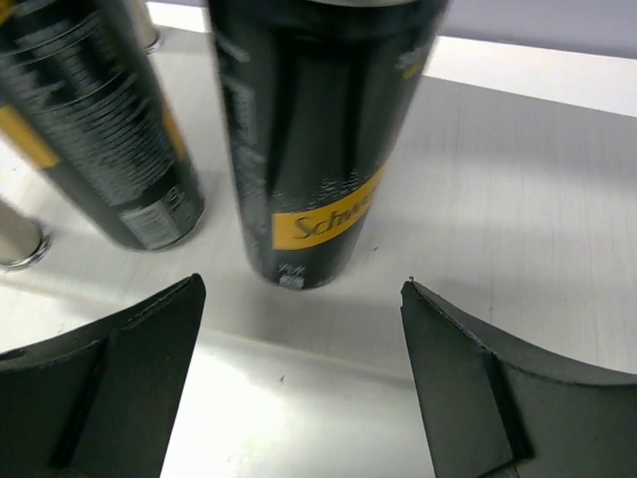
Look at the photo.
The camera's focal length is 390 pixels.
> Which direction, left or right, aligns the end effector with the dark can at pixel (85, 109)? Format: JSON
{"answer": "left"}
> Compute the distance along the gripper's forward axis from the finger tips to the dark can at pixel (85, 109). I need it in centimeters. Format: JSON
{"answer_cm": 2.3}
